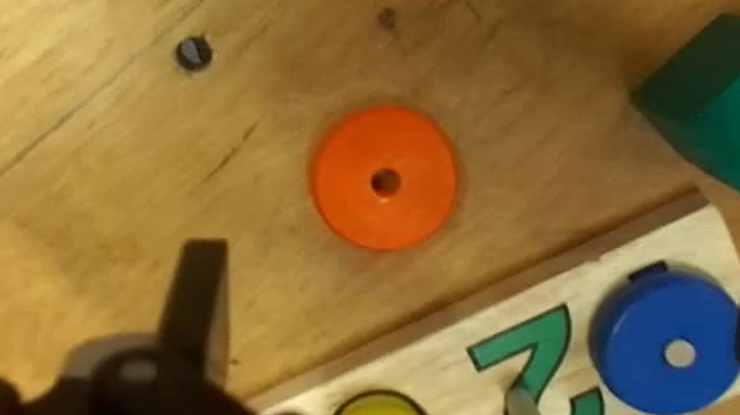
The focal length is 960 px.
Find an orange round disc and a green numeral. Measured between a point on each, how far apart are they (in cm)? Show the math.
Orange round disc: pixel (384, 171), depth ≈ 24.6 cm
Green numeral: pixel (542, 335), depth ≈ 24.9 cm
Difference across the image ≈ 5.9 cm
Depth difference = 24.9 - 24.6 = 0.3 cm
Total distance = √(difference across the image² + depth difference²) = √(5.9² + 0.3²) = 5.9 cm
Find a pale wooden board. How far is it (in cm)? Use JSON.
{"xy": [413, 361], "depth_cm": 25.1}
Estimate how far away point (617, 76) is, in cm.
24.5
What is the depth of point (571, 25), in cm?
24.1
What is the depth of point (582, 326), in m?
0.249
